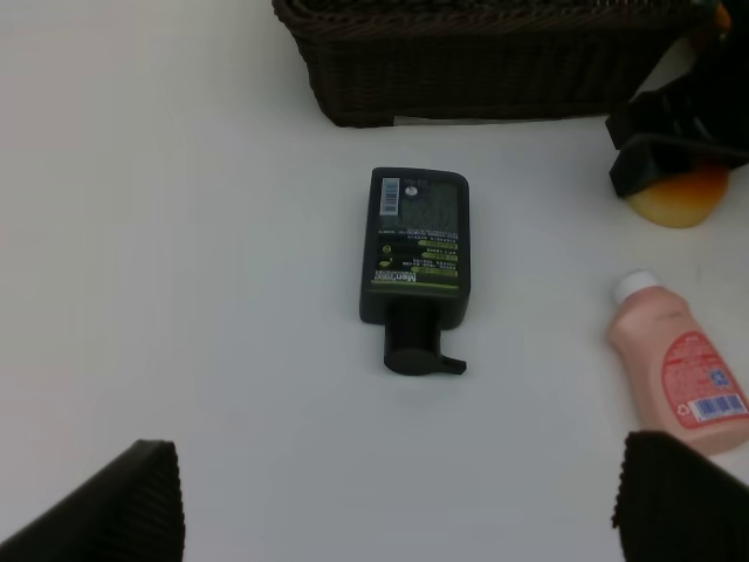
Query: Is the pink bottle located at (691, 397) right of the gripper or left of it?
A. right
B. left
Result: A
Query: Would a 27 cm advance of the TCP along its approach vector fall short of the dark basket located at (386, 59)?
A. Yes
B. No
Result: A
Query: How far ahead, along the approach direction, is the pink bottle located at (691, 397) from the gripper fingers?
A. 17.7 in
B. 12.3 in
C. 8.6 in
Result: C
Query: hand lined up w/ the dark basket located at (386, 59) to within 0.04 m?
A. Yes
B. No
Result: A
